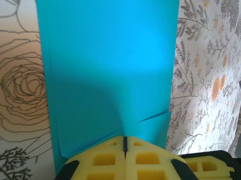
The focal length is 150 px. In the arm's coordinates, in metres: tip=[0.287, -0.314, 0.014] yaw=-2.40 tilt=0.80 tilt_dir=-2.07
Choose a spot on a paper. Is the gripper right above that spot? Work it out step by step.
Paper: pixel (109, 64)
Spot straight below the gripper: (121, 142)
Gap right in the picture ≈ -0.009 m
Gap up in the picture ≈ 0.051 m
Picture right, in the arm's axes = (cos(yaw), sin(yaw)) = (cos(-2.40), sin(-2.40)) = (-0.737, -0.675)
Picture up, in the arm's axes = (-sin(yaw), cos(yaw)) = (0.675, -0.737)
Move = gap right · picture right + gap up · picture up = -0.009 · (-0.737, -0.675) + 0.051 · (0.675, -0.737) = (0.041, -0.032) m
Goal = tip + move = (0.287, -0.314) + (0.041, -0.032) = (0.328, -0.346) m
Length of the move = √(0.041² + (-0.032)²) = 0.052 m
Lined up (within 0.02 m)? 0.052 ≥ 0.02, so no
